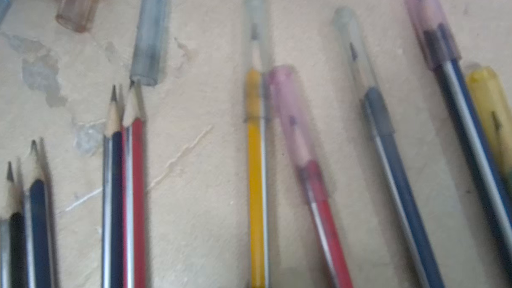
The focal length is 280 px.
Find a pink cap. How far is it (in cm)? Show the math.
Pixel: (287, 104)
Edge pixels: (277, 66), (305, 166)
Size in the image = sqrt((305 - 277)**2 + (166 - 66)**2) = 104 px
Actual size ~ 3.8 cm
Distance from the camera = focal length * actual size / size in the image = 280 * 3.8 / 104 = 10.2 cm
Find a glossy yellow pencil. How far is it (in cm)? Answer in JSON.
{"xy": [256, 33], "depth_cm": 11.4}
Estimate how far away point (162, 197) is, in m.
0.107
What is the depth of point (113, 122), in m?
0.107
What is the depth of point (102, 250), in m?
0.100
